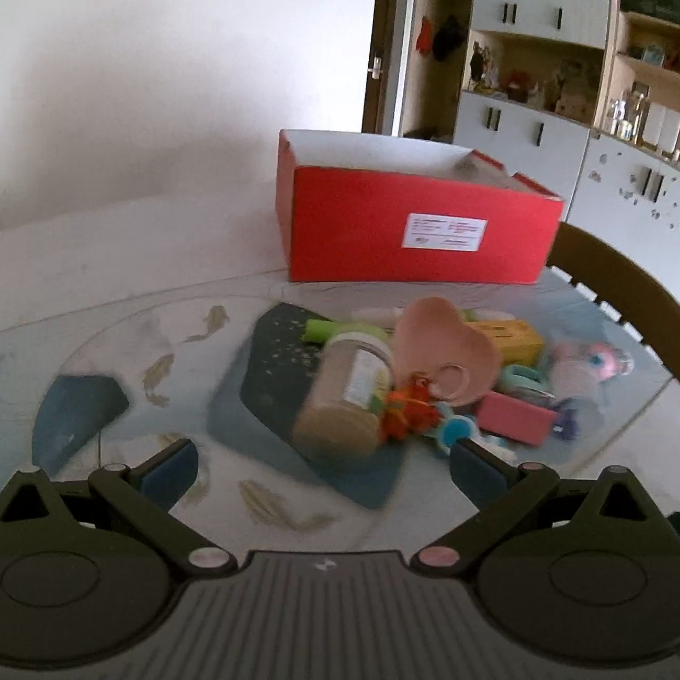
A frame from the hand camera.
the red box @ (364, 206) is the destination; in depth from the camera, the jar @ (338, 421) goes farther
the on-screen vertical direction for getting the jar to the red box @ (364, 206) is up
